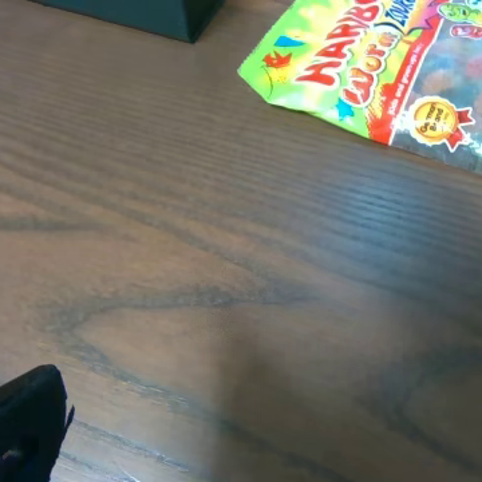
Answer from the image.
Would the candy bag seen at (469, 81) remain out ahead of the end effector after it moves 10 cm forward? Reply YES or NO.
YES.

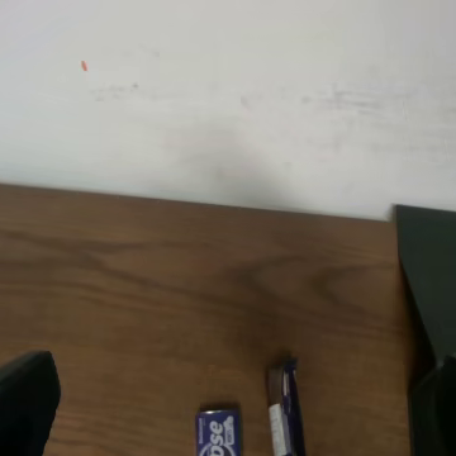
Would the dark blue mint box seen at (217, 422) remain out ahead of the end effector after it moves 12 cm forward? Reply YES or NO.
YES.

